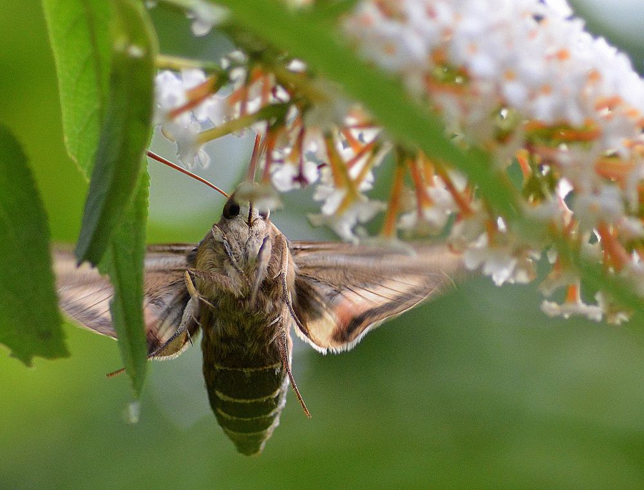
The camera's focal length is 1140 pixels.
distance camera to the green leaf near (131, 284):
137 millimeters
